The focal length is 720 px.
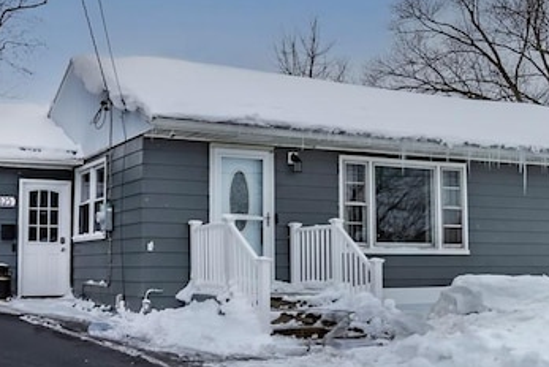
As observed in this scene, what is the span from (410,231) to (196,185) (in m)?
3.95

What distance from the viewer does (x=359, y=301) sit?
354 inches

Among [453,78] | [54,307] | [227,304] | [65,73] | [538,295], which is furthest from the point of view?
[453,78]

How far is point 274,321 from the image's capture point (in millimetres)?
8756

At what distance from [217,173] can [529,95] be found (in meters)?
25.2

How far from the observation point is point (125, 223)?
10564 mm

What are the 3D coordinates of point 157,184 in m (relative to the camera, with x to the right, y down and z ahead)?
(-1.64, 0.01, 9.97)

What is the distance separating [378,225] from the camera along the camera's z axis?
1187 centimetres

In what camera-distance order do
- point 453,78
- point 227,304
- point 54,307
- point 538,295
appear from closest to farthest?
point 538,295, point 227,304, point 54,307, point 453,78

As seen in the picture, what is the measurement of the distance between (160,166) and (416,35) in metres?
24.8

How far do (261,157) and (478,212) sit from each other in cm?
430

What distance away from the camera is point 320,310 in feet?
29.5

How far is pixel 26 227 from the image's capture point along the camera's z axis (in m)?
13.0

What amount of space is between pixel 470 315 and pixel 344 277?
2773mm

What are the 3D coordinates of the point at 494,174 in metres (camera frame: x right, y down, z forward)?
(3.87, -0.15, 13.04)

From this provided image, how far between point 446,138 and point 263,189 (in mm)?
3210

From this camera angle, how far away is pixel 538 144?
1287 centimetres

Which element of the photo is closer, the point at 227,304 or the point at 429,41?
the point at 227,304

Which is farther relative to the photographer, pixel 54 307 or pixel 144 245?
pixel 54 307

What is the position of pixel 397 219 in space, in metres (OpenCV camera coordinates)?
(2.03, 0.59, 12.09)

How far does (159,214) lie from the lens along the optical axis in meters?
9.98

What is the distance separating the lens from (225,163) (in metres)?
10.5
